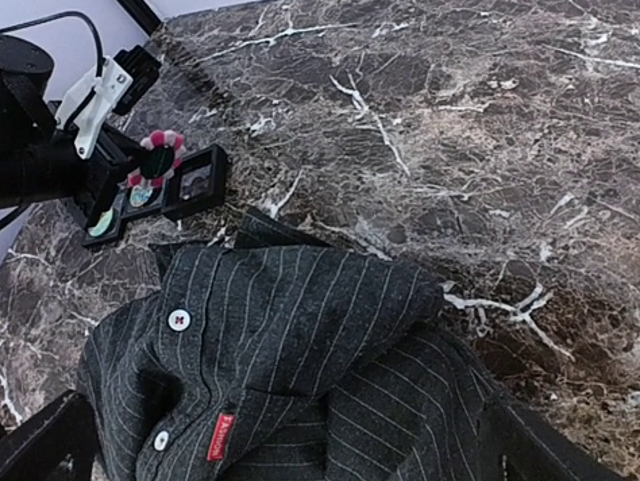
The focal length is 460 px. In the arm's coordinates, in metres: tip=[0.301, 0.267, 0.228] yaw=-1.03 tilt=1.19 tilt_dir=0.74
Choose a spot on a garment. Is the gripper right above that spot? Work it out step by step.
Garment: at (286, 378)
Where the gripper would land: (418, 464)
Error right in the image ≈ -0.041 m
Error up in the image ≈ 0.038 m
Image right, in the arm's axes = (cos(yaw), sin(yaw)) = (cos(-1.03), sin(-1.03)) = (0.515, -0.857)
Image up, in the arm's axes = (-sin(yaw), cos(yaw)) = (0.857, 0.515)
Move = error right * image right + error up * image up = -0.041 * (0.515, -0.857) + 0.038 * (0.857, 0.515) = (0.011, 0.055) m
New position = tip + move = (0.301, 0.267) + (0.011, 0.055) = (0.312, 0.322) m
Length of the move = sqrt(0.011^2 + 0.055^2) = 0.056 m
Lined up (within 0.02 m)? 0.056 >= 0.02, so no
